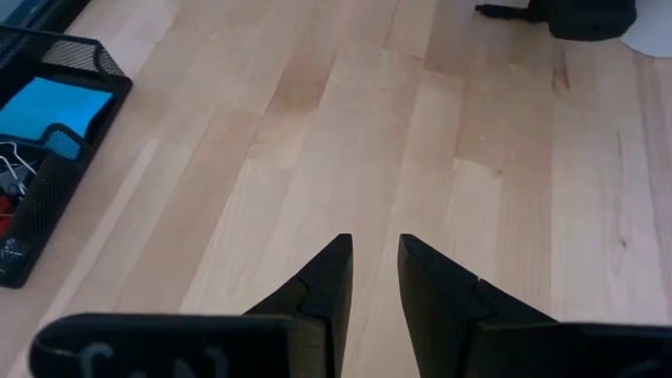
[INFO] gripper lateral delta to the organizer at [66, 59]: Left: 26.6 centimeters.
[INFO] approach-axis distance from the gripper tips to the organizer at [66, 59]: 24.1 centimeters.
